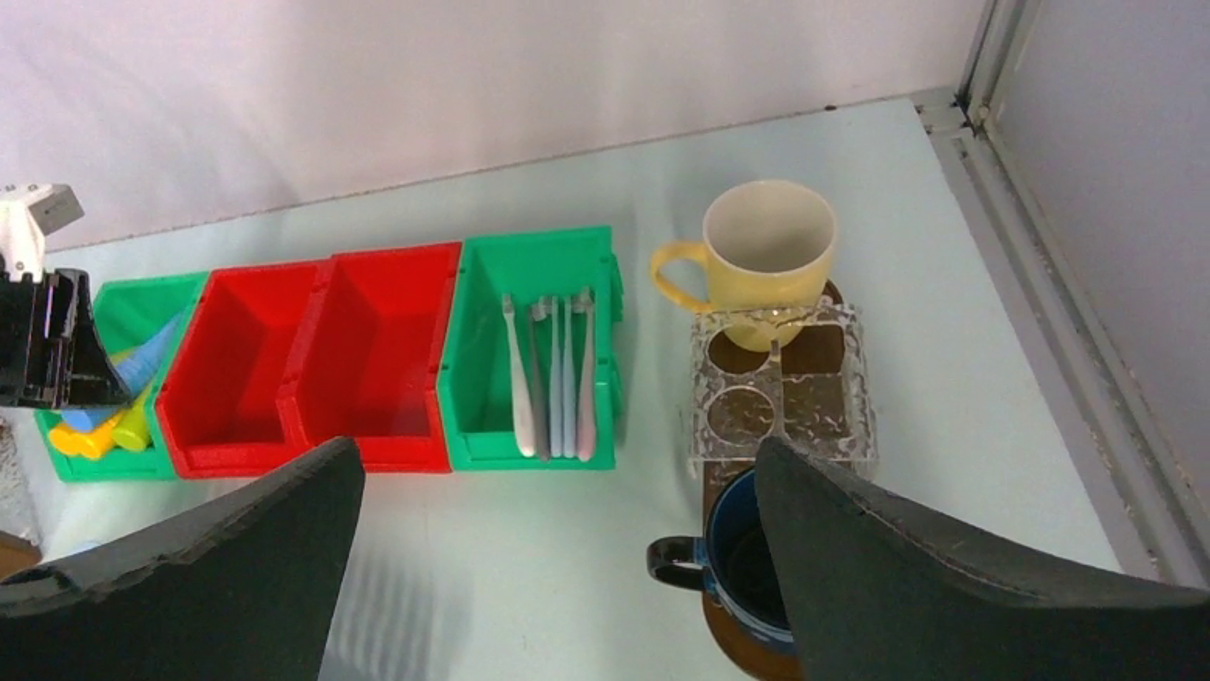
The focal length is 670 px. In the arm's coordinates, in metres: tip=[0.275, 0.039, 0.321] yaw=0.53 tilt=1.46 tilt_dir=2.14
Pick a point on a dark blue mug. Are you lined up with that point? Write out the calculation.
Dark blue mug: at (719, 563)
Going straight down, the gripper lands at: (691, 672)
Error right in the image ~ 0.027 m
Error up in the image ~ 0.035 m
Image right, in the arm's axes = (cos(yaw), sin(yaw)) = (cos(0.53), sin(0.53)) = (0.863, 0.506)
Image up, in the arm's axes = (-sin(yaw), cos(yaw)) = (-0.506, 0.863)
Move = error right * image right + error up * image up = 0.027 * (0.863, 0.506) + 0.035 * (-0.506, 0.863) = (0.006, 0.044) m
Goal = tip + move = (0.275, 0.039) + (0.006, 0.044) = (0.281, 0.083) m
Length of the move = sqrt(0.006**2 + 0.044**2) = 0.044 m
Lined up (within 0.02 m)? 0.044 >= 0.02, so no
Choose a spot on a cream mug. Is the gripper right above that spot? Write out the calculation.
Cream mug: at (764, 253)
Going straight down, the gripper lands at: (691, 672)
Error right in the image ~ 0.082 m
Error up in the image ~ 0.255 m
Image right, in the arm's axes = (cos(yaw), sin(yaw)) = (cos(0.53), sin(0.53)) = (0.863, 0.506)
Image up, in the arm's axes = (-sin(yaw), cos(yaw)) = (-0.506, 0.863)
Move = error right * image right + error up * image up = 0.082 * (0.863, 0.506) + 0.255 * (-0.506, 0.863) = (-0.058, 0.262) m
Goal = tip + move = (0.275, 0.039) + (-0.058, 0.262) = (0.217, 0.301) m
Length of the move = sqrt((-0.058)**2 + 0.262**2) = 0.268 m
Lined up (within 0.02 m)? 0.268 >= 0.02, so no
